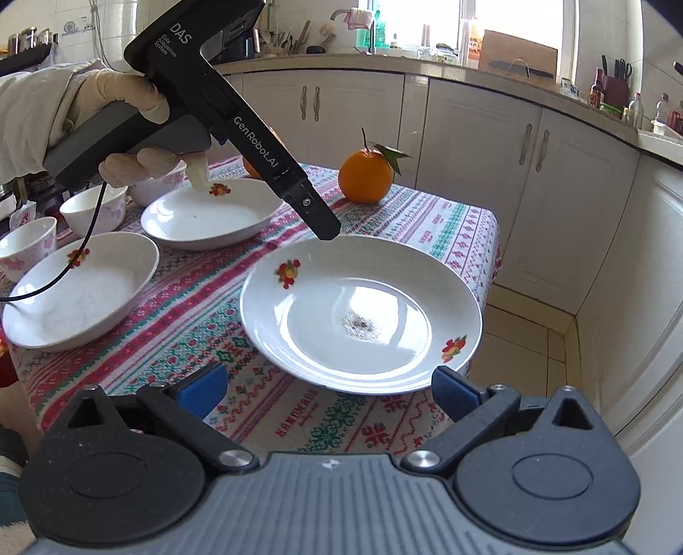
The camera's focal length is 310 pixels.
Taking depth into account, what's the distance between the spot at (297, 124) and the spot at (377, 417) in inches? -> 49.6 inches
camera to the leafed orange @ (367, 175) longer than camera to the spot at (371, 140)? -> no
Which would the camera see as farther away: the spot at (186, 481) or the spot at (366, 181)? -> the spot at (366, 181)
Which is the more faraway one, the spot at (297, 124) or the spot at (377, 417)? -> the spot at (297, 124)
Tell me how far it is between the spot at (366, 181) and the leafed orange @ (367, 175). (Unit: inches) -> 0.3 inches
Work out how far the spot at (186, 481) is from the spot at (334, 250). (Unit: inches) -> 10.3 inches
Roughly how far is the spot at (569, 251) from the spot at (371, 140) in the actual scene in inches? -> 32.3 inches
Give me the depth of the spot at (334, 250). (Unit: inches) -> 11.7 inches
